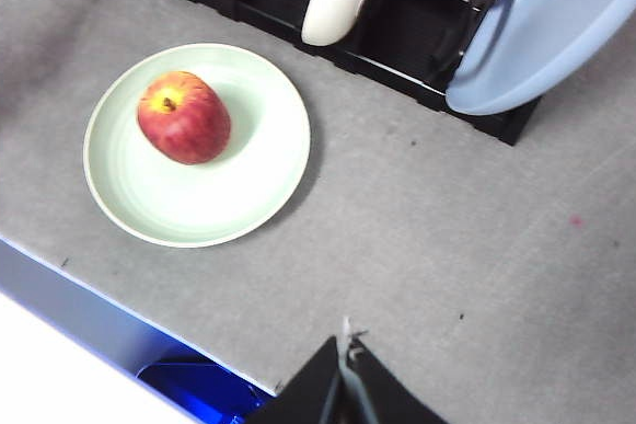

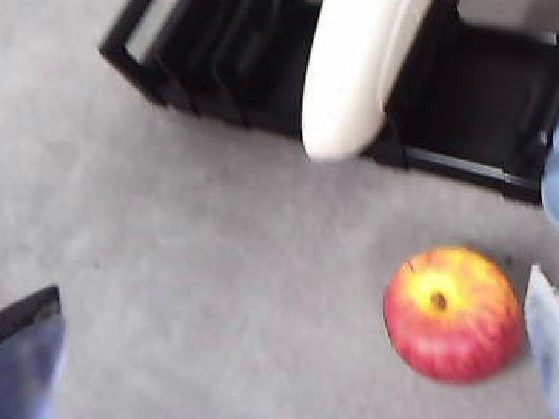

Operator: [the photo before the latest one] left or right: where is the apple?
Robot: Left
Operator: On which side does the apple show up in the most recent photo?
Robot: Right
